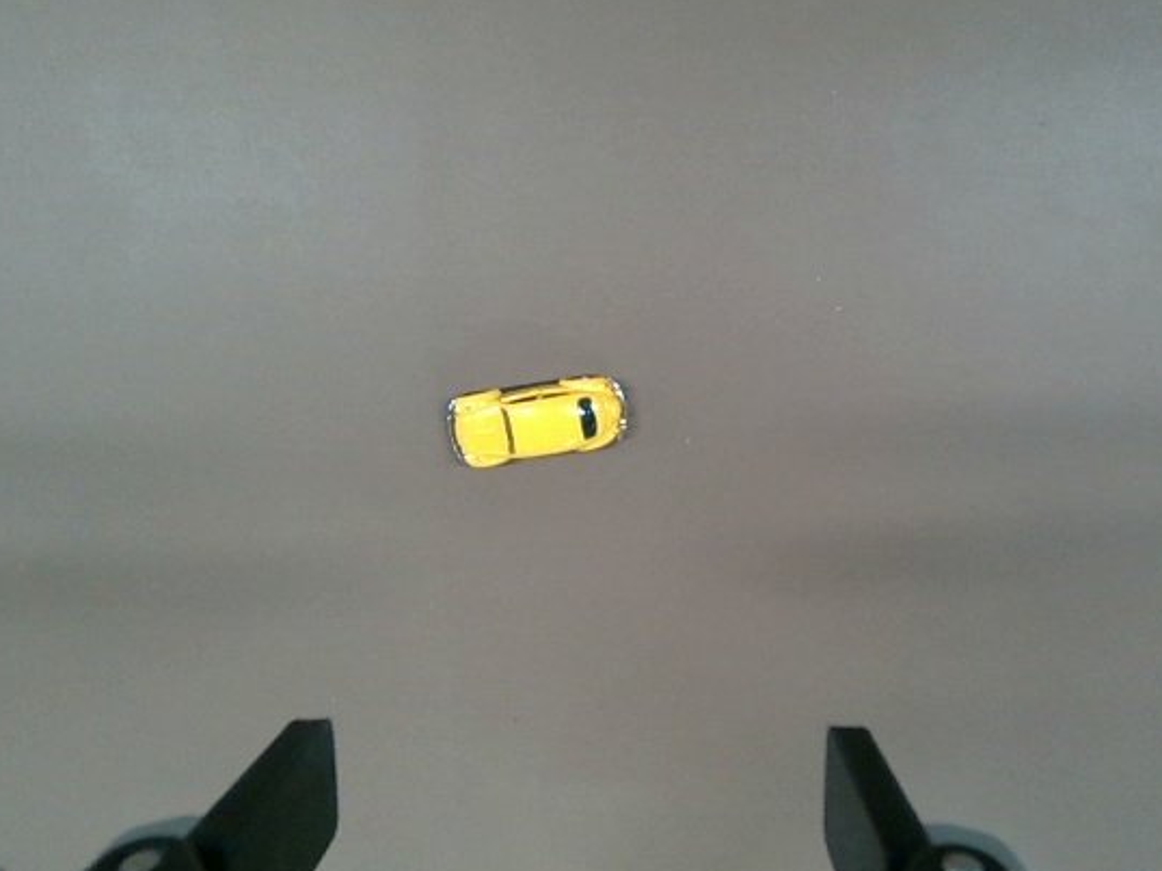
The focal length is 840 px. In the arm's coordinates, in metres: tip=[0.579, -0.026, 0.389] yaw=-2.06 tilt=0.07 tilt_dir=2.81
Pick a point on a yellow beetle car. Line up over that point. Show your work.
Yellow beetle car: pixel (577, 413)
Where the gripper would land: (612, 426)
Error right in the picture: about -0.021 m
Error up in the picture: about 0.010 m
Picture right, in the arm's axes = (cos(yaw), sin(yaw)) = (cos(-2.06), sin(-2.06)) = (-0.470, -0.883)
Picture up, in the arm's axes = (-sin(yaw), cos(yaw)) = (0.883, -0.470)
Move = error right * picture right + error up * picture up = -0.021 * (-0.470, -0.883) + 0.010 * (0.883, -0.470) = (0.019, 0.014) m
New position = tip + move = (0.579, -0.026) + (0.019, 0.014) = (0.598, -0.012) m
Length of the move = sqrt(0.019^2 + 0.014^2) = 0.024 m
Lined up before moving (within 0.02 m)? 0.024 >= 0.02, so no
